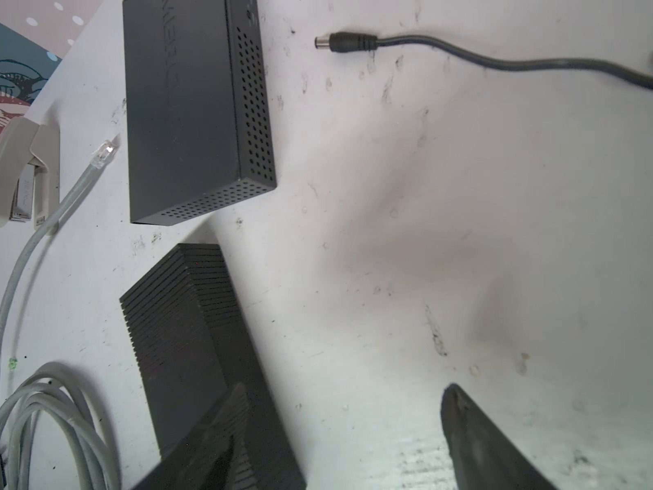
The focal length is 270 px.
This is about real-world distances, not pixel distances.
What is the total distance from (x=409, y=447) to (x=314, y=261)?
9.3 cm

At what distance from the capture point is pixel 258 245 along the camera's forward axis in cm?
17.1

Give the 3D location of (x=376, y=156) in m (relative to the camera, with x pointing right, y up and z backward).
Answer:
(0.026, 0.042, -0.136)

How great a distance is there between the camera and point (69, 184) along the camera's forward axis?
0.954 ft

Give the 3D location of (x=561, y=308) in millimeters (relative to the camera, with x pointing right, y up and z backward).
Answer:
(89, -22, -98)

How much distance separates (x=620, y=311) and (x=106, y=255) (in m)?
0.335

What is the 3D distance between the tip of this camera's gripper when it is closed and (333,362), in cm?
4.8

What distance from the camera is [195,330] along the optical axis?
15.5 centimetres

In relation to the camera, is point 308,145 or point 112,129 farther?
point 112,129

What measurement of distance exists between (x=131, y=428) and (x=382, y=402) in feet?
0.671

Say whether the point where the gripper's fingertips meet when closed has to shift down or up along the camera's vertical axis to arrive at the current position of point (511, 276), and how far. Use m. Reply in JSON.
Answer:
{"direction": "up", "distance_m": 0.037}

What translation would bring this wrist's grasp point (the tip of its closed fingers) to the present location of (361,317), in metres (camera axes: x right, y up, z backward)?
(0.012, 0.016, -0.041)

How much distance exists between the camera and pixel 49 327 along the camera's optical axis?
0.291 m

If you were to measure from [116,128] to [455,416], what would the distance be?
12.56 inches

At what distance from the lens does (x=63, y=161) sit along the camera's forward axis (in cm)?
29.9

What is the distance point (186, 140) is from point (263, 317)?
108mm

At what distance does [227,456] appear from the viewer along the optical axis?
0.083 metres

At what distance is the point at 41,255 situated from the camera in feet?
1.020

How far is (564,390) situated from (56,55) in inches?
21.52

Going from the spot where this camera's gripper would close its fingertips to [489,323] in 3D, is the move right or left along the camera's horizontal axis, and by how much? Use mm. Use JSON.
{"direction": "right", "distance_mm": 62}

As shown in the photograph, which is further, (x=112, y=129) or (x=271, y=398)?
(x=112, y=129)

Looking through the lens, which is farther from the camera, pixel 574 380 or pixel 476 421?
pixel 574 380

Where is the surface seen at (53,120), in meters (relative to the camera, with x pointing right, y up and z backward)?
(-0.293, 0.126, -0.316)

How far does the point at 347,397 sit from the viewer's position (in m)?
0.138

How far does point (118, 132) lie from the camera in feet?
0.832

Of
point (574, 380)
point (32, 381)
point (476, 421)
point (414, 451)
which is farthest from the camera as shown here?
point (32, 381)

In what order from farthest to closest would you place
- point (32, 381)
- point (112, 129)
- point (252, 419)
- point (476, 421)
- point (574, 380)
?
point (32, 381) → point (112, 129) → point (252, 419) → point (574, 380) → point (476, 421)
